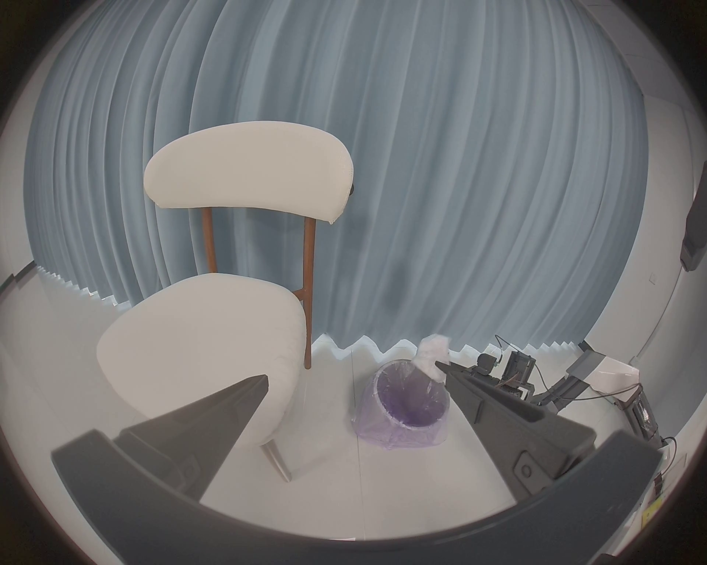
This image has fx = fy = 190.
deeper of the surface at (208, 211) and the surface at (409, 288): The surface at (409, 288).
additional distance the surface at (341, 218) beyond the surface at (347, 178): 32.1 cm.
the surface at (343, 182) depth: 29.8 cm.
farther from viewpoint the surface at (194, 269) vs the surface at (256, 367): The surface at (194, 269).
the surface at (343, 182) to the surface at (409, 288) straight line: 48.0 cm.
